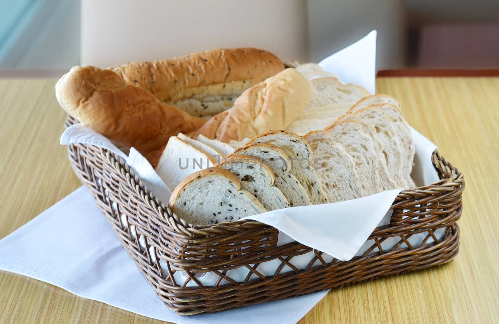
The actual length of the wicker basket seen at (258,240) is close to 35.4 centimeters.
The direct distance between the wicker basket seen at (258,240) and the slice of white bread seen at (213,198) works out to 6.2 centimeters.
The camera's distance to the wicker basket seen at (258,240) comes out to 75.8 centimeters.
